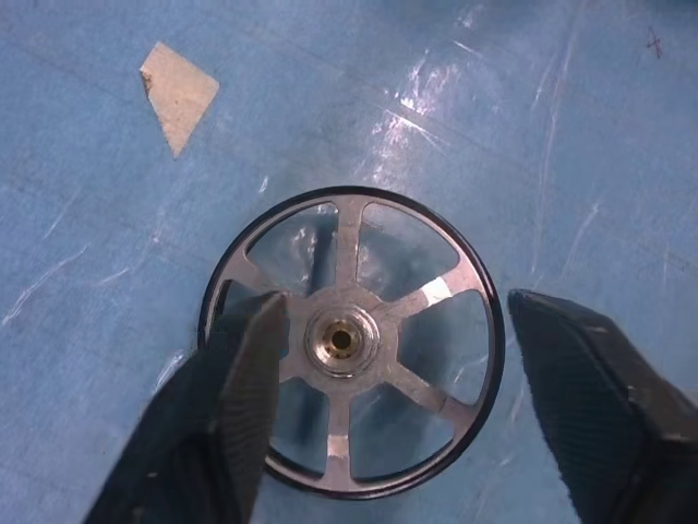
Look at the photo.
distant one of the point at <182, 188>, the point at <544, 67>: The point at <544, 67>
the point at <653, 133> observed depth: 6.5 inches
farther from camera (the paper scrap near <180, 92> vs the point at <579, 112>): The point at <579, 112>
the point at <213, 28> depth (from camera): 5.6 inches
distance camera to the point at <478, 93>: 6.1 inches
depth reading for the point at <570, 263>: 6.1 inches
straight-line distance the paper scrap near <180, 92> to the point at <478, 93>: 4.1 inches
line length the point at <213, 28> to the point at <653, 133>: 6.7 inches
